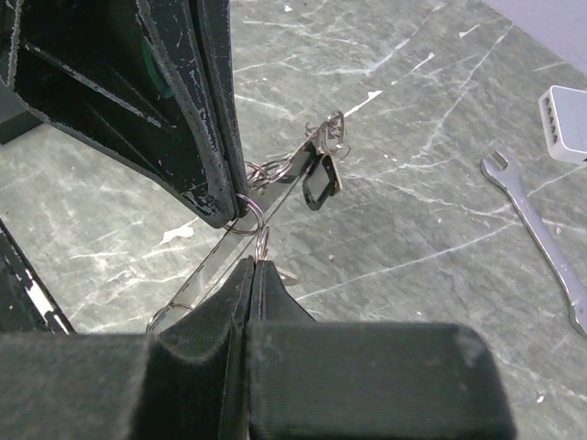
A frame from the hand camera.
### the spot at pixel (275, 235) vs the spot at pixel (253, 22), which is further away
The spot at pixel (253, 22).

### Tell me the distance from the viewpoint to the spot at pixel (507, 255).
431 mm.

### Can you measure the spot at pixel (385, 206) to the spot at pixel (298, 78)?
195 mm.

